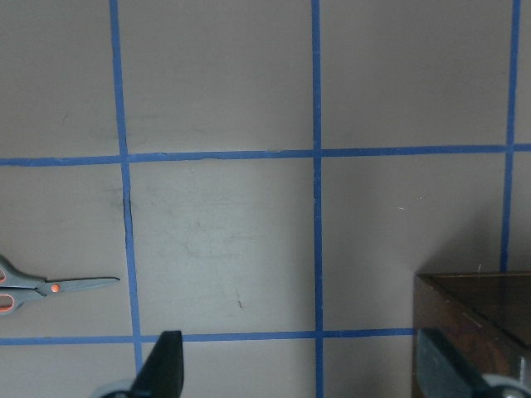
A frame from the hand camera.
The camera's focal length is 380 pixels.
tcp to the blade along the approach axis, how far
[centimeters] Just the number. 30.9
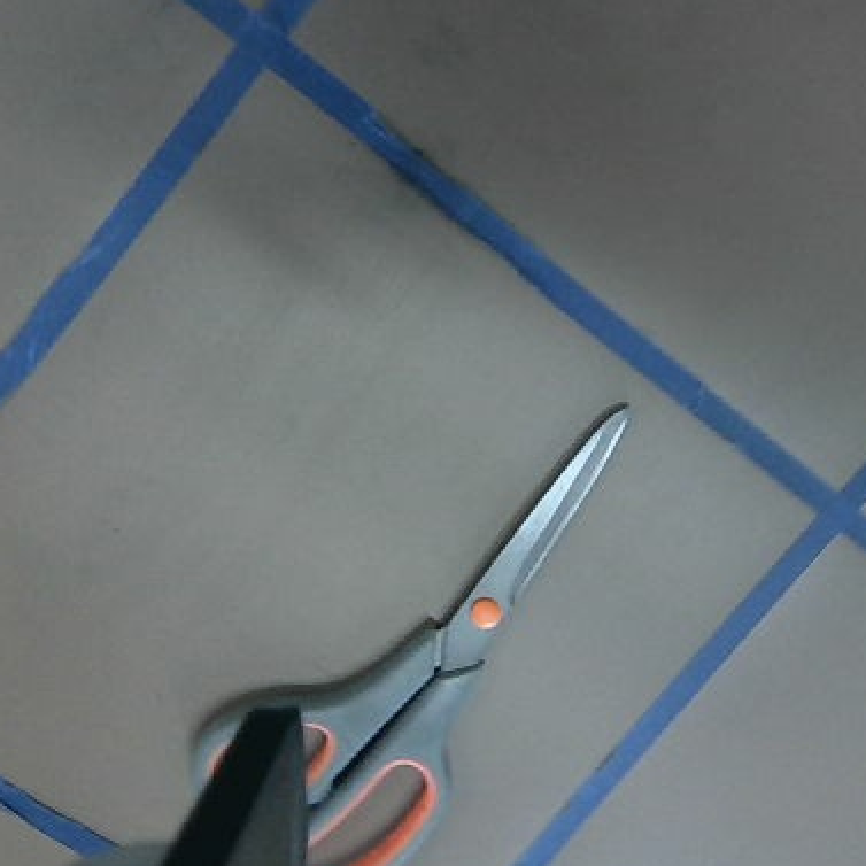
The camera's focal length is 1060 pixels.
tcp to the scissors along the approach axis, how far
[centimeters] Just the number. 18.3
